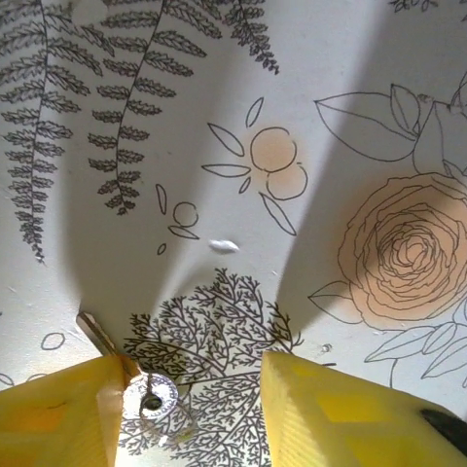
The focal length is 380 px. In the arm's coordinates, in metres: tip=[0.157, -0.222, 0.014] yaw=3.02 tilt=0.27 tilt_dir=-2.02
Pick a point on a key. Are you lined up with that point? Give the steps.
Key: at (165, 390)
Where the gripper would land: (191, 366)
Error right in the image: about -0.007 m
Error up in the image: about -0.007 m
Image right, in the arm's axes = (cos(yaw), sin(yaw)) = (cos(3.02), sin(3.02)) = (-0.993, 0.121)
Image up, in the arm's axes = (-sin(yaw), cos(yaw)) = (-0.121, -0.993)
Move = error right * image right + error up * image up = -0.007 * (-0.993, 0.121) + (-0.007) * (-0.121, -0.993) = (0.008, 0.006) m
New position = tip + move = (0.157, -0.222) + (0.008, 0.006) = (0.165, -0.216) m
Distance to move = sqrt(0.008^2 + 0.006^2) = 0.010 m
Lined up (within 0.02 m)? 0.010 < 0.02, so yes
